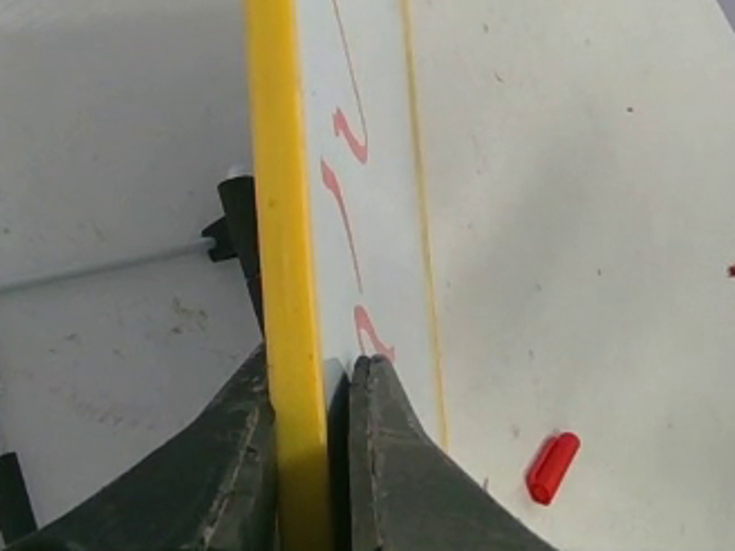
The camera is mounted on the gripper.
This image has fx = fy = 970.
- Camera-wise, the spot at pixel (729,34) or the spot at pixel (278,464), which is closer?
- The spot at pixel (278,464).
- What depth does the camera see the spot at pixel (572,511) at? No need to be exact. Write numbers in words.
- Forty-eight centimetres.
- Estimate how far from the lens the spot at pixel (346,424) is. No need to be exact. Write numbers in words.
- Twelve centimetres.
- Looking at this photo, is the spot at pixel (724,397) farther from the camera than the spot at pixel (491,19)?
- Yes.
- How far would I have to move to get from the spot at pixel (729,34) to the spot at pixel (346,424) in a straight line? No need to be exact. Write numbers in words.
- Seventy-five centimetres.
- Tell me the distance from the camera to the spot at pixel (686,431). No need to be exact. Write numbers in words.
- Fifty-eight centimetres.
